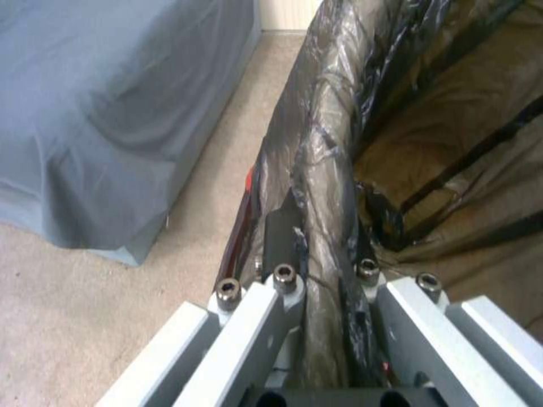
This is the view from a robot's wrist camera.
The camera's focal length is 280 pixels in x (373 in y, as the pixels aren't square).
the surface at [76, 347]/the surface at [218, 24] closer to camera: the surface at [76, 347]
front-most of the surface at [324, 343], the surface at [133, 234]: the surface at [324, 343]
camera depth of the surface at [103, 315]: 0.536 m
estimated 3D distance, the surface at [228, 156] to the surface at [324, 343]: 0.642 m
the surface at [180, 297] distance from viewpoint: 0.533 m
